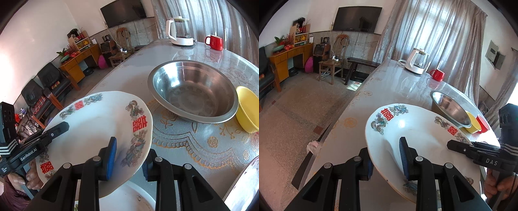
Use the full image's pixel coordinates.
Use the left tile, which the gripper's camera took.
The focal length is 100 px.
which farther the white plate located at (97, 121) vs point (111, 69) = Point (111, 69)
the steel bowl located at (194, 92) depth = 17.7 cm
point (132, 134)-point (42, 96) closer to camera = Point (132, 134)
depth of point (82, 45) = 222.6 cm
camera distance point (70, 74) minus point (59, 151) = 189.3 cm
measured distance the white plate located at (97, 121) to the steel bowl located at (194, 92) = 20.9 cm
